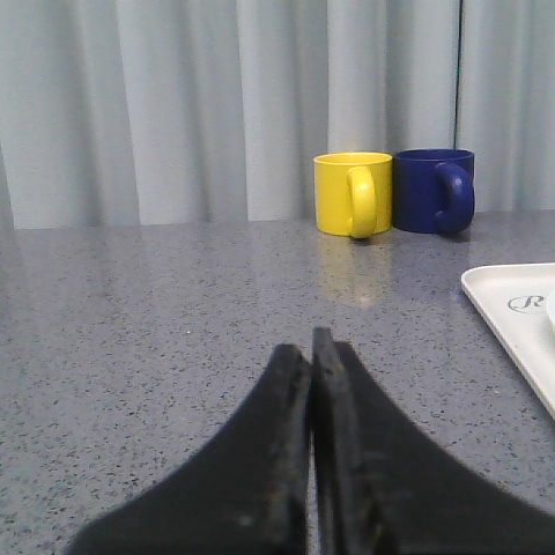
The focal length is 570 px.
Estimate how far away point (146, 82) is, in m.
0.664
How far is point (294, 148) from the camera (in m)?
0.698
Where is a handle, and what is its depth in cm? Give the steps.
Pixel: (359, 176)
Edges: (361, 166), (363, 237)
Size in pixels = √((363 - 361)² + (237 - 166)²) = 71 px
True size ≈ 7.4 cm
Depth = focal length × true size / size in pixels = 570 × 7.4 / 71 = 59.4 cm
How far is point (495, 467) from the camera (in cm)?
25.5
